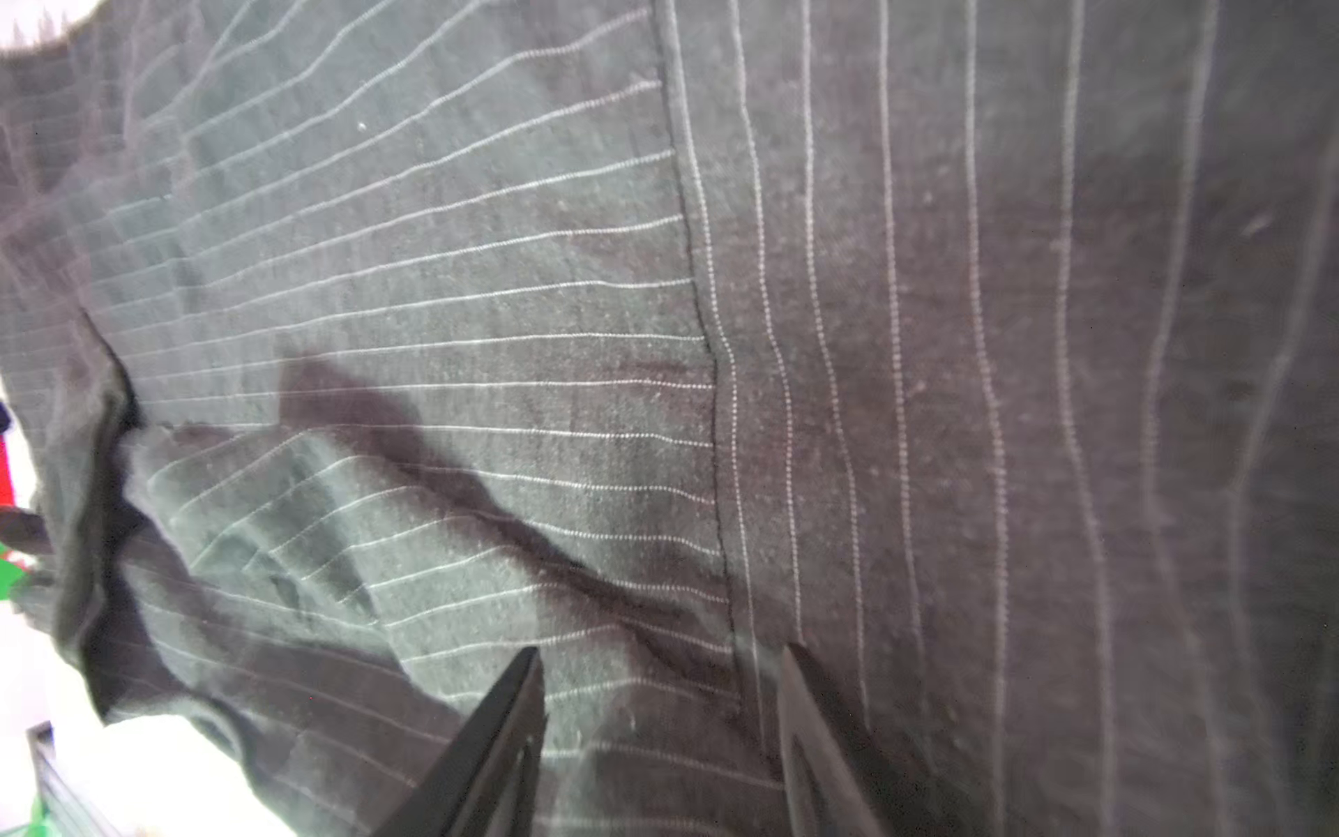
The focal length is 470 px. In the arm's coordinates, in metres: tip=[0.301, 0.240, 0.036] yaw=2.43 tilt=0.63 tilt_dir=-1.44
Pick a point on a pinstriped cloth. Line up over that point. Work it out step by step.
Pinstriped cloth: pixel (667, 338)
Spot straight below the gripper: (698, 626)
Gap right in the image ≈ -0.008 m
Gap up in the image ≈ 0.064 m
Image right, in the arm's axes = (cos(yaw), sin(yaw)) = (cos(2.43), sin(2.43)) = (-0.757, 0.653)
Image up, in the arm's axes = (-sin(yaw), cos(yaw)) = (-0.653, -0.757)
Move = gap right × image right + gap up × image up = -0.008 × (-0.757, 0.653) + 0.064 × (-0.653, -0.757) = (-0.036, -0.054) m
Target = tip + move = (0.301, 0.240) + (-0.036, -0.054) = (0.265, 0.186) m
Length of the move = √((-0.036)² + (-0.054)²) = 0.065 m
Lined up already (within 0.02 m)? 0.065 ≥ 0.02, so no
